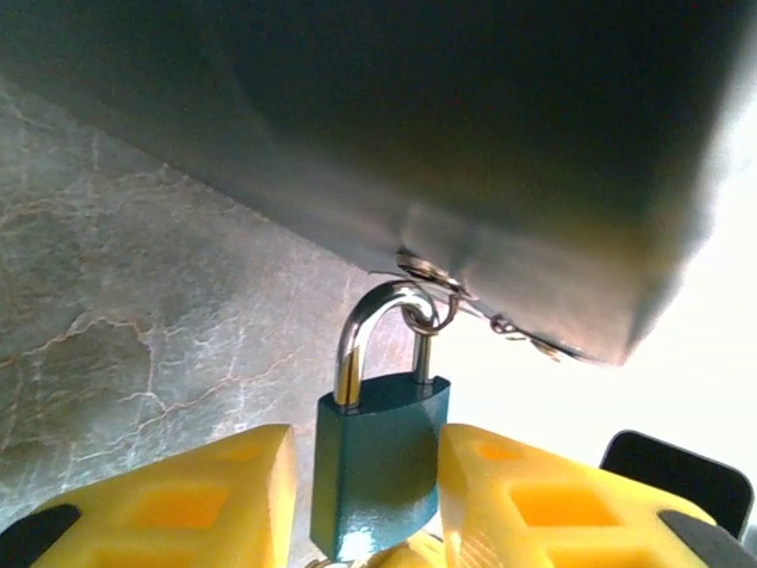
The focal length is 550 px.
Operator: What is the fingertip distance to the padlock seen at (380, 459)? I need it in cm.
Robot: 0.3 centimeters
